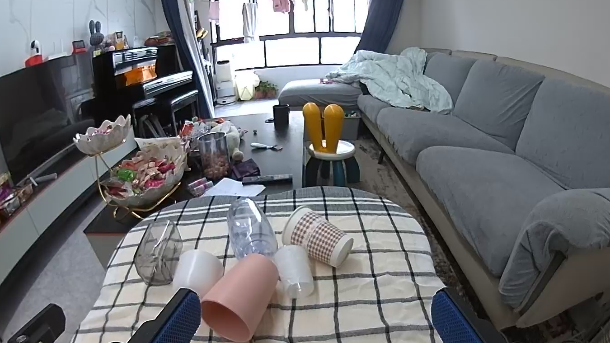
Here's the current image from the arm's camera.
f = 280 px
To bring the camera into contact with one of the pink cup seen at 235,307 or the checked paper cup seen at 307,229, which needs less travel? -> The pink cup.
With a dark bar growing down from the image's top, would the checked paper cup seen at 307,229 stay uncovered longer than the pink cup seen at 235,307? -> No.
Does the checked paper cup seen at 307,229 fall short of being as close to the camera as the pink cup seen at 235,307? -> Yes.
